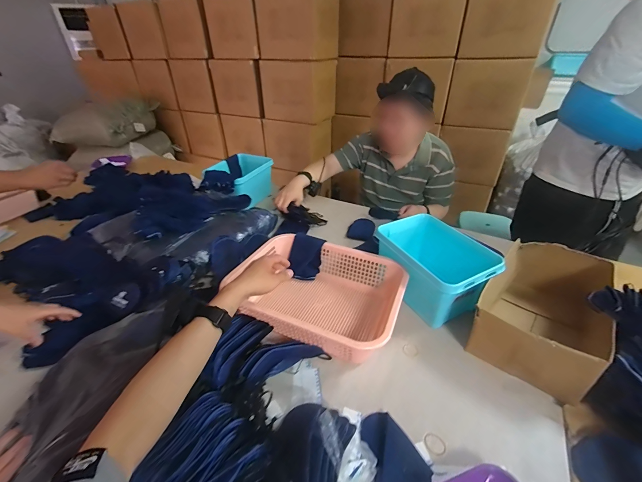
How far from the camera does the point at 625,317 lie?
518 mm

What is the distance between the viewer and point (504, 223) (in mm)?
1577

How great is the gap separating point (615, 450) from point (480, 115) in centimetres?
228.6

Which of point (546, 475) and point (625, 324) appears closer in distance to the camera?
point (546, 475)

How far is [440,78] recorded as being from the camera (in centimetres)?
215.5

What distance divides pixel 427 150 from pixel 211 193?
2.972 ft

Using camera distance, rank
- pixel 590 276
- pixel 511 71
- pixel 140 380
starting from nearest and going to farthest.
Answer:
pixel 140 380 < pixel 590 276 < pixel 511 71

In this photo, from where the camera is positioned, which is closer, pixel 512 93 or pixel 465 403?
pixel 465 403

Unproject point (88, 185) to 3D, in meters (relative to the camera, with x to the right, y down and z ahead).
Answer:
(-1.208, -0.289, 1.469)

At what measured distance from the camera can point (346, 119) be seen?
7.998 feet

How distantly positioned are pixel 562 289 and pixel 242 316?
799 millimetres

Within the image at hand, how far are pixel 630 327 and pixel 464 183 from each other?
7.041 ft

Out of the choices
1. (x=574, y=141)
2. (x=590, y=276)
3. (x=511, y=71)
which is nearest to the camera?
(x=590, y=276)

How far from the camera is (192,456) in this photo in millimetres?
389

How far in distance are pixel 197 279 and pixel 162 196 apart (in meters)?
0.34

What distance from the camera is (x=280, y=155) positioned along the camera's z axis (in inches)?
101.24

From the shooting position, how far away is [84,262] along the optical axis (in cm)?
82.0

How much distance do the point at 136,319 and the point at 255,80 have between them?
90.90 inches

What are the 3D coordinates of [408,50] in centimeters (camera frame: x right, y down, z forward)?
(66.7, -145.3, 216.2)

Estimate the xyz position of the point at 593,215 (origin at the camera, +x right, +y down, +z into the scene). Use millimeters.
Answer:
(1072, -100, 1115)

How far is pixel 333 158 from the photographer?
1265 millimetres

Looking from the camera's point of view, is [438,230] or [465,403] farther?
[438,230]

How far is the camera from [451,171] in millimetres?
1237
